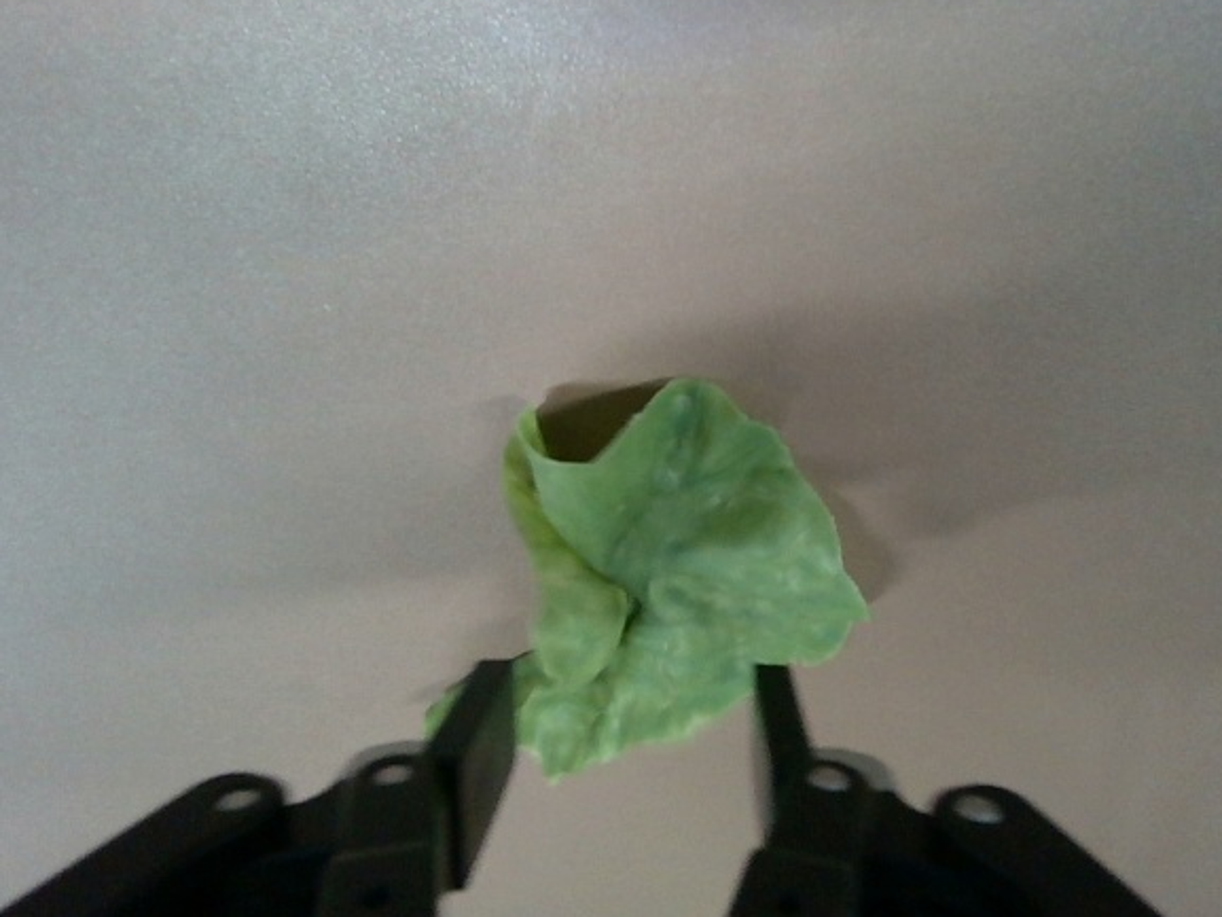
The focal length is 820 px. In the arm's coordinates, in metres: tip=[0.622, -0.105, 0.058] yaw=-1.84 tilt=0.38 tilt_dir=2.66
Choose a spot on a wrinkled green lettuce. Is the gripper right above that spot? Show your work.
Wrinkled green lettuce: at (685, 549)
Going straight down, the gripper lands at: (652, 620)
Error right in the picture ≈ 0.008 m
Error up in the picture ≈ 0.018 m
Picture right, in the arm's axes = (cos(yaw), sin(yaw)) = (cos(-1.84), sin(-1.84)) = (-0.266, -0.964)
Picture up, in the arm's axes = (-sin(yaw), cos(yaw)) = (0.964, -0.266)
Move = error right × picture right + error up × picture up = 0.008 × (-0.266, -0.964) + 0.018 × (0.964, -0.266) = (0.015, -0.013) m
Goal = tip + move = (0.622, -0.105) + (0.015, -0.013) = (0.637, -0.118) m
Distance to move = √(0.015² + (-0.013)²) = 0.01985 m
Lined up (within 0.02 m)? 0.01985 < 0.02, so yes
